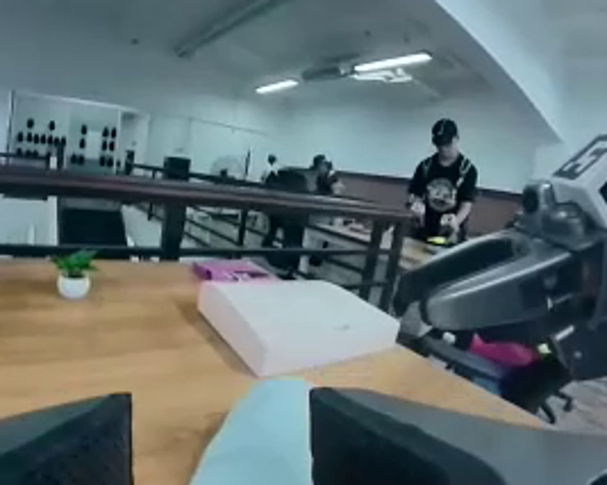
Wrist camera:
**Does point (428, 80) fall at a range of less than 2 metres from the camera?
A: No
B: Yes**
A: No

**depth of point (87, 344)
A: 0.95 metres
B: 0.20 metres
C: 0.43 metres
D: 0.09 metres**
C: 0.43 metres

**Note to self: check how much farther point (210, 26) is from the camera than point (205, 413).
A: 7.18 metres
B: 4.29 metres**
B: 4.29 metres

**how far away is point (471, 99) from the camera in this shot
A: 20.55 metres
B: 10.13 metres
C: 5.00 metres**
C: 5.00 metres

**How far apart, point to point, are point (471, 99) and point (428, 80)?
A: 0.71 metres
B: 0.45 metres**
A: 0.71 metres

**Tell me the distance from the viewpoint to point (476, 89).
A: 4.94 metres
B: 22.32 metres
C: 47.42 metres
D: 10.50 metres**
A: 4.94 metres

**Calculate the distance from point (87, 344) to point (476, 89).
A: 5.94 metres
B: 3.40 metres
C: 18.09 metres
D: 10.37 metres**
A: 5.94 metres

